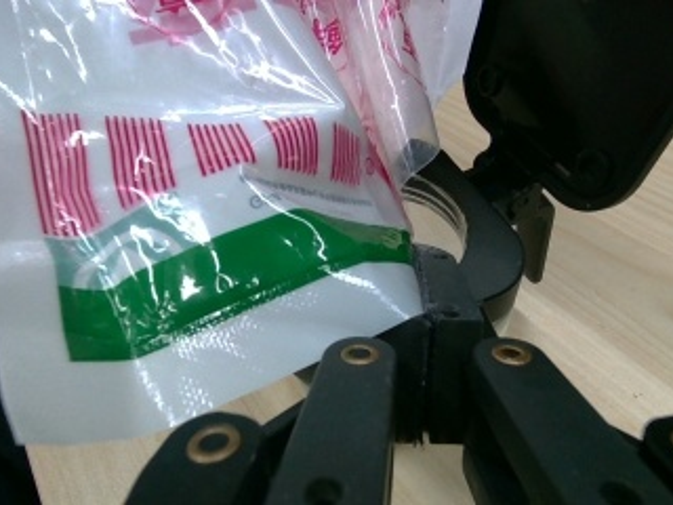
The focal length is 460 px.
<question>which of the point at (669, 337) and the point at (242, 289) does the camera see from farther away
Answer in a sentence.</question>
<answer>The point at (669, 337) is further away.</answer>
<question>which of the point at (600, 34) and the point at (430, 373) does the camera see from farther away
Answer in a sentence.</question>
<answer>The point at (600, 34) is further away.</answer>
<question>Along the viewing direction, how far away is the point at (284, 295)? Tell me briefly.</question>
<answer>8.9 cm or so.</answer>
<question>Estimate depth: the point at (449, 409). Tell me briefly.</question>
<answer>7.8 cm, roughly.</answer>
